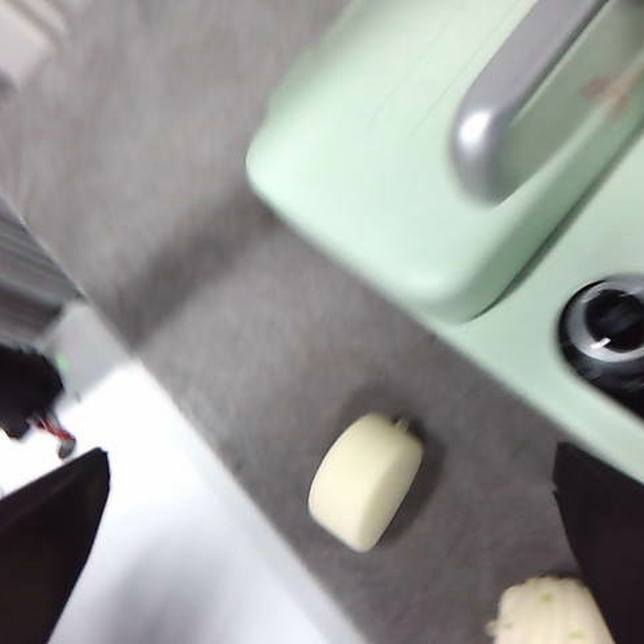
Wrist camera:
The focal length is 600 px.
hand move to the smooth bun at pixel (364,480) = right 1.5 centimetres, down 10.5 centimetres, forward 13.9 centimetres
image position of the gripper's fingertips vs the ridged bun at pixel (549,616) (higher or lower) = higher
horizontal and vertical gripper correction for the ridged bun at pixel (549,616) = right 8.8 centimetres, down 13.1 centimetres
